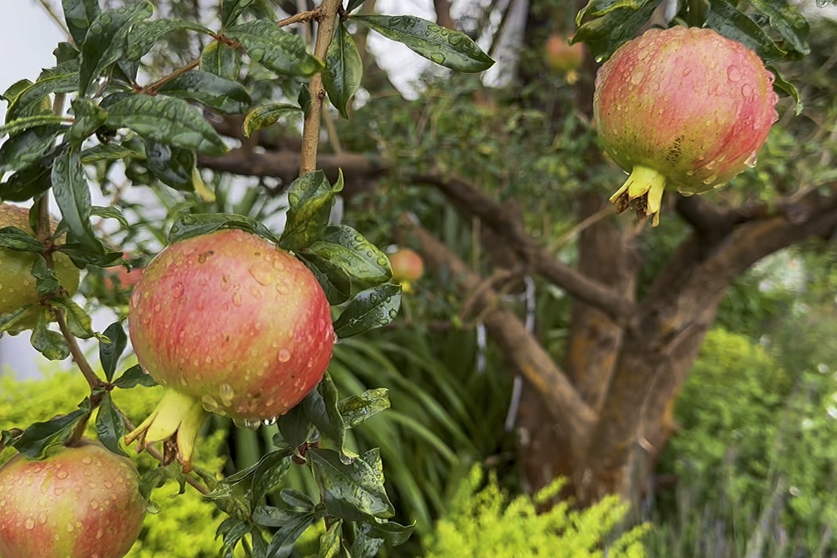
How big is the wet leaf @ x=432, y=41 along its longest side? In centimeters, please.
6.3 centimeters.

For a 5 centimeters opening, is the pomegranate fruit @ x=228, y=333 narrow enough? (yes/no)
No.

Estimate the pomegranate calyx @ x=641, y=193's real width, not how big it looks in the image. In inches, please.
0.7 inches.

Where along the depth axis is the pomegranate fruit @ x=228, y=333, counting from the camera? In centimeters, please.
30.0 centimeters.

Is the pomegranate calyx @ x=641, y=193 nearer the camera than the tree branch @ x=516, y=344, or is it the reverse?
The pomegranate calyx.

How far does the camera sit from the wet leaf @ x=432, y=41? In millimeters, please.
358 millimeters.

